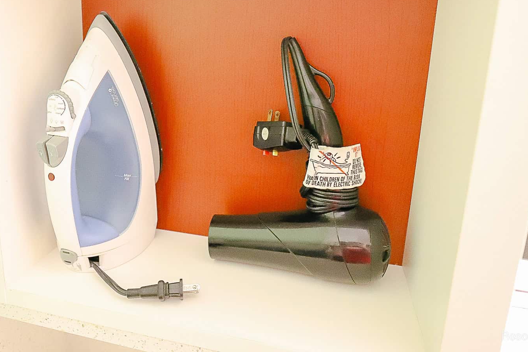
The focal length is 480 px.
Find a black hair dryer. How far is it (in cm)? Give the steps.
Location: (325, 212)
Opposite edges: (289, 37), (315, 276)
Apparent size = √((315 - 289)² + (276 - 37)²) = 240 px
True size ≈ 25.3 cm
Depth = focal length · true size / apparent size = 480 · 25.3 / 240 = 50.6 cm
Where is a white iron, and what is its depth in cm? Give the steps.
Location: (100, 154)
Opposite edges: (100, 266), (102, 12)
Apparent size = √((102 - 100)² + (266 - 12)²) = 254 px
True size ≈ 28.4 cm
Depth = focal length · true size / apparent size = 480 · 28.4 / 254 = 53.7 cm
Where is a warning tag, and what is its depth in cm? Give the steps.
Location: (335, 167)
Opposite edges: (305, 173), (363, 164)
Apparent size = √((363 - 305)² + (173 - 164)²) = 59 px
True size ≈ 6.0 cm
Depth = focal length · true size / apparent size = 480 · 6.0 / 59 = 48.8 cm
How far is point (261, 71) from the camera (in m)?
0.554
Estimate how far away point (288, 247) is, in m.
0.504
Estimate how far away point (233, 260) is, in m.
0.537
